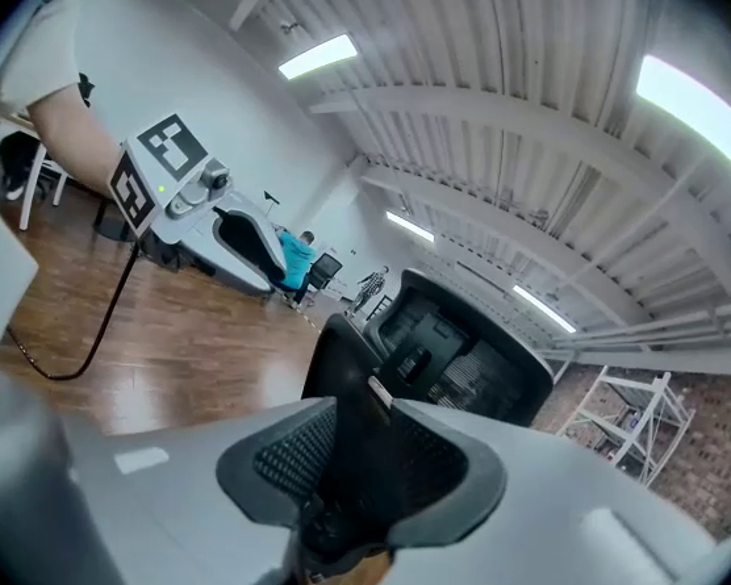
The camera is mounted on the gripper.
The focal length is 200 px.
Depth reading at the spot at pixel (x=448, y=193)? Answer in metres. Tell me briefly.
Around 2.78 m.
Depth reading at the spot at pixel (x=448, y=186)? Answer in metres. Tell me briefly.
Around 2.80 m.
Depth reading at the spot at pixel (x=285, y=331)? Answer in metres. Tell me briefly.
Around 2.32 m.
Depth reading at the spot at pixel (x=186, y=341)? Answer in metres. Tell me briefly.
Around 1.16 m.
